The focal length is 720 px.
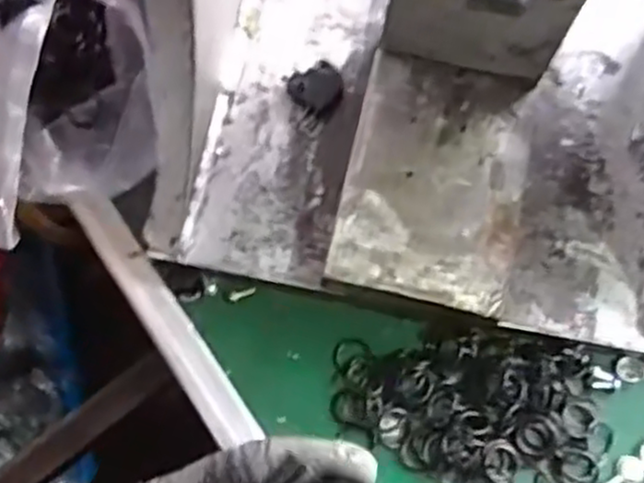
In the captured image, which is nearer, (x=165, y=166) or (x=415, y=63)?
(x=165, y=166)

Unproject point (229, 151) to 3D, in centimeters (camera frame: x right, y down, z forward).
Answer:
(-4.7, -4.6, 36.6)

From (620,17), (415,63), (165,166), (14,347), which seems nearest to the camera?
(165,166)

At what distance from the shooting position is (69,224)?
14.60 inches

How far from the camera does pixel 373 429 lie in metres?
0.332

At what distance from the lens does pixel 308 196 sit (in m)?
0.359

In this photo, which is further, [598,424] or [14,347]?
[14,347]

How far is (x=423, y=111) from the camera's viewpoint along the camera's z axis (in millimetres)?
354

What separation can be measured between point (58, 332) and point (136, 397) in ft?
0.944

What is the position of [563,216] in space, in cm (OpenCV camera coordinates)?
(11.9, -1.3, 36.1)

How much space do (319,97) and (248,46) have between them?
0.164 feet

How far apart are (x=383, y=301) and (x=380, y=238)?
0.108 feet

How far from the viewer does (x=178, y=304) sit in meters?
0.349

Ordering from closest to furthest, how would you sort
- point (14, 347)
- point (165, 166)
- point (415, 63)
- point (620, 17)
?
point (165, 166), point (415, 63), point (620, 17), point (14, 347)

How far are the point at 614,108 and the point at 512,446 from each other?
0.182 m

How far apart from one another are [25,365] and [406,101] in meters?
0.586

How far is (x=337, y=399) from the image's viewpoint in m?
0.341

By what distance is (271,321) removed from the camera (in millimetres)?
352

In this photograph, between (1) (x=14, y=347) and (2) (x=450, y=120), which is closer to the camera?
(2) (x=450, y=120)

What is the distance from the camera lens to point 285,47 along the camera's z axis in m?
0.385

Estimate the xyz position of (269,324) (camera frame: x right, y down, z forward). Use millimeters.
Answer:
(-26, 40, 351)

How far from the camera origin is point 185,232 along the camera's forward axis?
34.9 cm

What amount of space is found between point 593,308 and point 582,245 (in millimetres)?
31
